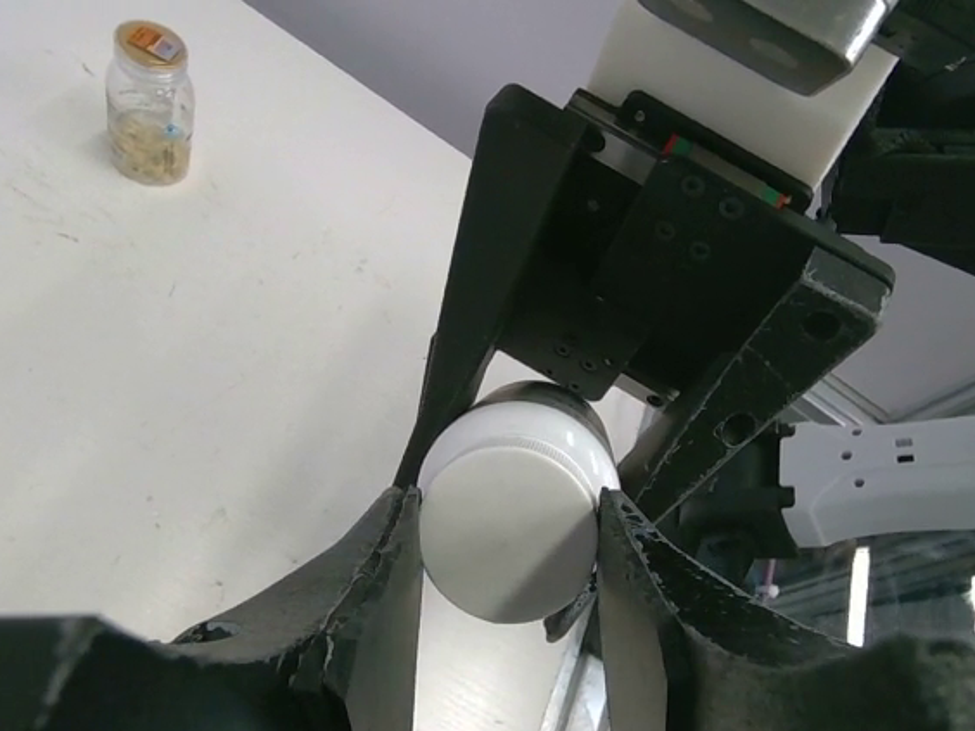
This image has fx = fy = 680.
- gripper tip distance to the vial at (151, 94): 411 millimetres
